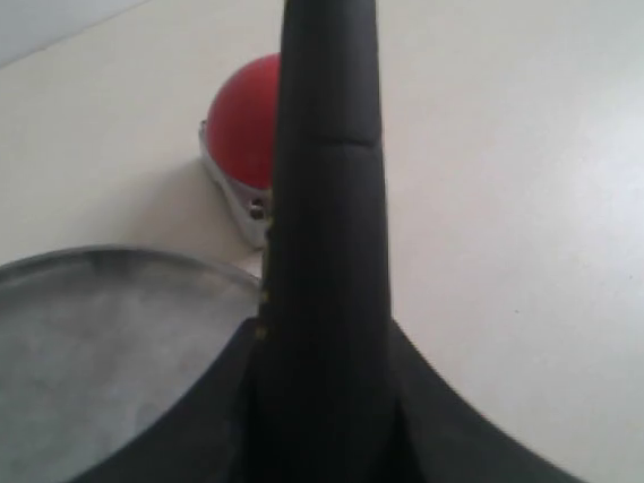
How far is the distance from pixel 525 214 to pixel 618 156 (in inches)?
3.07

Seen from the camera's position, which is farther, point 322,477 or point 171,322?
point 171,322

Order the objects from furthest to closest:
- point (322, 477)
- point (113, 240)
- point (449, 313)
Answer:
point (113, 240), point (449, 313), point (322, 477)

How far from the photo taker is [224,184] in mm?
295

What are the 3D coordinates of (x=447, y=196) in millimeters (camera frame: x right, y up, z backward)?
(72, 26, -320)

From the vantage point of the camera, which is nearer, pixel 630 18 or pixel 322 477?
pixel 322 477

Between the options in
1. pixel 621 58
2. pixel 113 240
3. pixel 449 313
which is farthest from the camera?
pixel 621 58

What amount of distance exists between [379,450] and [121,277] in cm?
23.2

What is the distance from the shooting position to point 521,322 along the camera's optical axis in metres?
0.275

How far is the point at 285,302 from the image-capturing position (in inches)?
3.18

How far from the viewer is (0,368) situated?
0.257 metres

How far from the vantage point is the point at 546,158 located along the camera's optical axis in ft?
1.103

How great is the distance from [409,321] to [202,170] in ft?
0.499

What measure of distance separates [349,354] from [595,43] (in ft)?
1.336

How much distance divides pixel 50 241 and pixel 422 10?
31.2cm

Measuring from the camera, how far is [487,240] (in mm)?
302

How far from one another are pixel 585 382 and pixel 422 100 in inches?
7.78

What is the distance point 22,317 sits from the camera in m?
0.271

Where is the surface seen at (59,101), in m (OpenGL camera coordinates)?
(-0.175, 0.094, -0.369)

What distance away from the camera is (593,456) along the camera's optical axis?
0.241 metres

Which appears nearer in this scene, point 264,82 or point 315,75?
point 315,75

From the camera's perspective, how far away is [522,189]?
1.059ft

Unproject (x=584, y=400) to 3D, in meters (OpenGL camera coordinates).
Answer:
(0.116, -0.070, -0.254)
